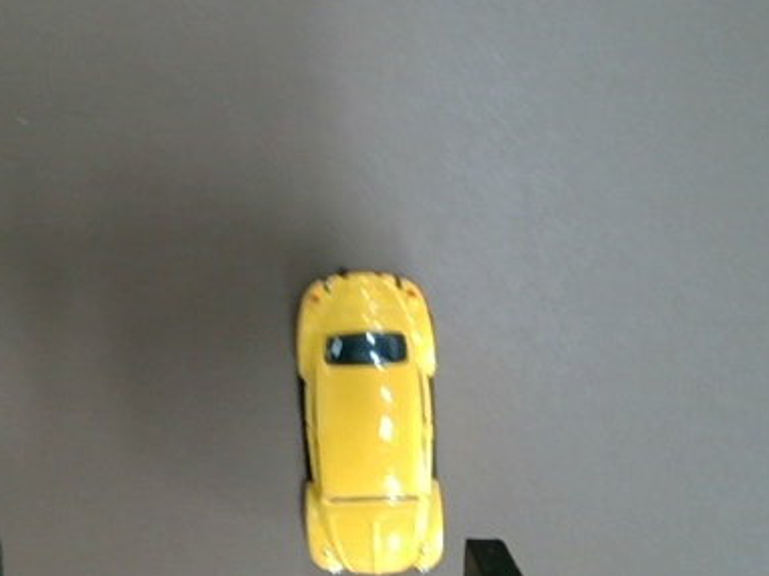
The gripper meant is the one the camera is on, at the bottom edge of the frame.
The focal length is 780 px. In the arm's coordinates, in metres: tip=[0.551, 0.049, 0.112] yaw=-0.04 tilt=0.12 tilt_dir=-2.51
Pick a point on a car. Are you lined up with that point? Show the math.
Car: pixel (367, 419)
Going straight down, the gripper lands at: (285, 376)
Error right in the image ≈ 0.029 m
Error up in the image ≈ -0.004 m
Image right, in the arm's axes = (cos(yaw), sin(yaw)) = (cos(-0.04), sin(-0.04)) = (0.999, -0.040)
Image up, in the arm's axes = (-sin(yaw), cos(yaw)) = (0.040, 0.999)
Move = error right · image right + error up · image up = 0.029 · (0.999, -0.040) + (-0.004) · (0.040, 0.999) = (0.029, -0.005) m
Goal = tip + move = (0.551, 0.049) + (0.029, -0.005) = (0.580, 0.044) m
Length of the move = √(0.029² + (-0.005)²) = 0.029 m
Lined up (within 0.02 m)? 0.029 ≥ 0.02, so no
